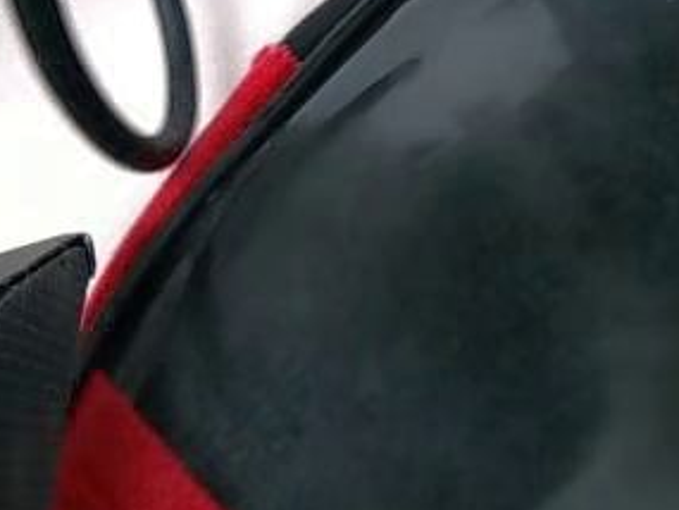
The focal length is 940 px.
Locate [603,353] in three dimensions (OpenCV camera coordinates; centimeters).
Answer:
(2.9, 1.1, 10.7)

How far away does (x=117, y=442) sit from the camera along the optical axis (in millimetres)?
106

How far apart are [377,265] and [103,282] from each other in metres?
0.033

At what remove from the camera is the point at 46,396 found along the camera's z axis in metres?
0.085

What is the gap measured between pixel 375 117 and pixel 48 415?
0.060 meters

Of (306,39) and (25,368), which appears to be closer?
(25,368)

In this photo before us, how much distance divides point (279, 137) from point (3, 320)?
5.8 centimetres

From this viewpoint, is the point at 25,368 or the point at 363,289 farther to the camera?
the point at 363,289

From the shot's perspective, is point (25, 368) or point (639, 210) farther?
point (639, 210)

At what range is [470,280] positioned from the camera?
0.114 m

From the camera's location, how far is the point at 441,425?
0.345ft

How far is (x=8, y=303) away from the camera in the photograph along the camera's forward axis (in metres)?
0.077

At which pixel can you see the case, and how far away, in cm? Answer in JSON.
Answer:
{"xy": [544, 396], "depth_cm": 10.5}

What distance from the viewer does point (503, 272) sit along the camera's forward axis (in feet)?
0.373

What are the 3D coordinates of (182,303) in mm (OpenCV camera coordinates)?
(-19, 6, 115)

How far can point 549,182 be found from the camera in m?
0.119

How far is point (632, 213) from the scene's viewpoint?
116mm
